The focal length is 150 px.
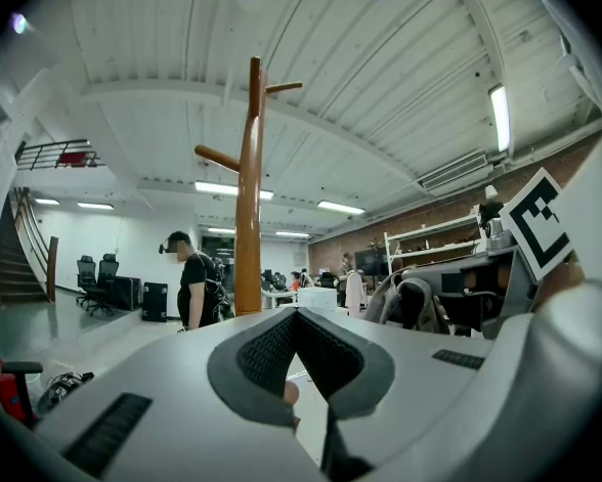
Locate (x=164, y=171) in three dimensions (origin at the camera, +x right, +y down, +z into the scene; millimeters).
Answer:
(-2317, -1164, 1925)

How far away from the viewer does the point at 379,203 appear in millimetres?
3721

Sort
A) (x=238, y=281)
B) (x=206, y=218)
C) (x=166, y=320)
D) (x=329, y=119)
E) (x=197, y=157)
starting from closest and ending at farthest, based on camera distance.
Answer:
(x=238, y=281) < (x=329, y=119) < (x=197, y=157) < (x=166, y=320) < (x=206, y=218)

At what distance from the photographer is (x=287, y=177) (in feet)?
8.474

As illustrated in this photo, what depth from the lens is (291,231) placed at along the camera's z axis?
480.5cm

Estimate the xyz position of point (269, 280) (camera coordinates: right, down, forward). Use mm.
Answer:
(-714, 928, 3467)

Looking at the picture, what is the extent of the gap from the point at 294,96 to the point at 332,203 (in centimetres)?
194.2

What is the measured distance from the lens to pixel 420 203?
3.121 metres

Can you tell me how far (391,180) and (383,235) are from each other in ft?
5.576

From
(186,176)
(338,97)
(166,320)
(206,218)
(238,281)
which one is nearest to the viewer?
(238,281)

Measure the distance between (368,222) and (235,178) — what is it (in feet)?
12.222

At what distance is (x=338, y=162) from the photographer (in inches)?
87.21

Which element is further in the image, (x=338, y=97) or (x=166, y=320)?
(x=166, y=320)

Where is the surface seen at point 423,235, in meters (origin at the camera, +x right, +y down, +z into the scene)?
(2.733, -0.086, 2.959)

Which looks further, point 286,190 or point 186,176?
point 286,190

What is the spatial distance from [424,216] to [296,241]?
3.720 m

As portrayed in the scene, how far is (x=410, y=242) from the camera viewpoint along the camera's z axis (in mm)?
3254

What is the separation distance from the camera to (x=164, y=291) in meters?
2.735

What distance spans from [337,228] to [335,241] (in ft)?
1.432

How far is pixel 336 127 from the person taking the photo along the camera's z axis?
1488 mm

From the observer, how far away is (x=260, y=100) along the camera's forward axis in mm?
193

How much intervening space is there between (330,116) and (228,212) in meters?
3.484

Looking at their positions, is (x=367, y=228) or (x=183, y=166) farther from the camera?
(x=367, y=228)
